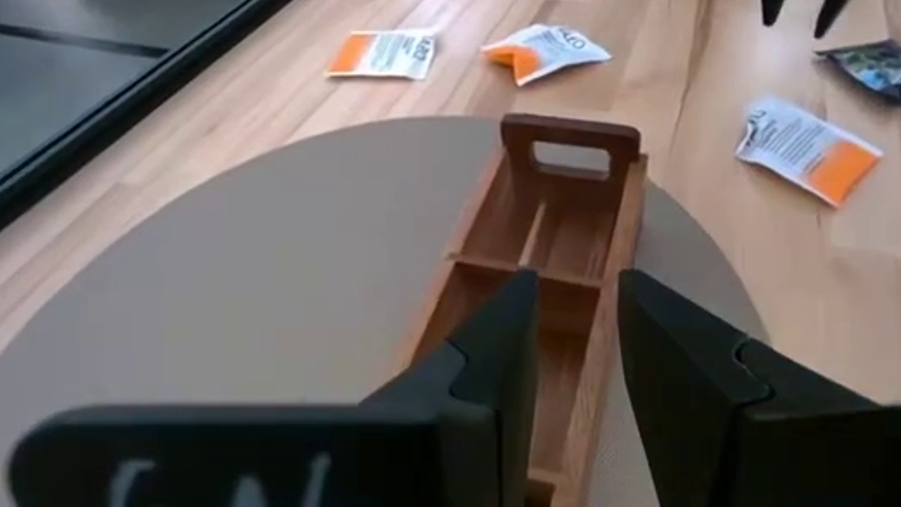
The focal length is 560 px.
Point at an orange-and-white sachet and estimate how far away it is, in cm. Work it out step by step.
Position in the image: (794, 144)
Edge pixels: (748, 122), (859, 178)
Apparent size = sqrt((859 - 748)^2 + (178 - 122)^2) = 124 px
True size ≈ 7.0 cm
Distance = focal length * true size / apparent size = 560 * 7.0 / 124 = 31.6 cm
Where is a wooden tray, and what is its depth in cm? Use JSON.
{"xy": [549, 222], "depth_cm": 30.5}
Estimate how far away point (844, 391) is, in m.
0.060
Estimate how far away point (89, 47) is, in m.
2.287
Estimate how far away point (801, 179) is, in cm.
31.8
